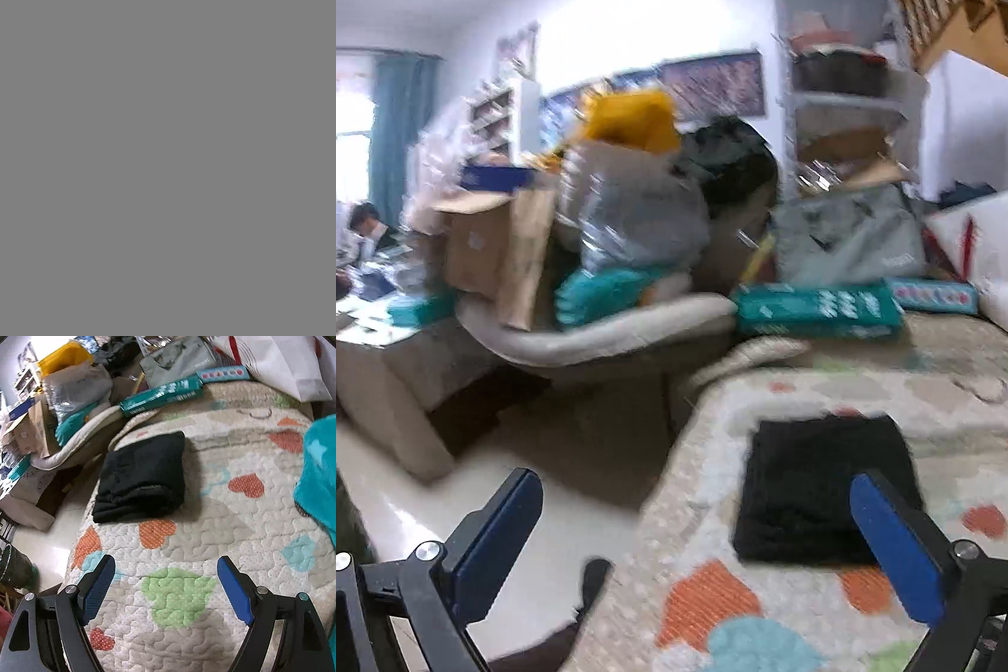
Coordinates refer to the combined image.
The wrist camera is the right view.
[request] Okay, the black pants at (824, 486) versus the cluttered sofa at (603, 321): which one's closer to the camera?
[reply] The black pants
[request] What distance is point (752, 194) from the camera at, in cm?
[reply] 113.0 cm
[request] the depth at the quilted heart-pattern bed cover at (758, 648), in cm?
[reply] 20.0 cm
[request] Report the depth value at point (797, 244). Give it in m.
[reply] 0.905 m
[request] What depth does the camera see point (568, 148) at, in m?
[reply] 0.841 m
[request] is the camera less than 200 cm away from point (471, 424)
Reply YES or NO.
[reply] YES
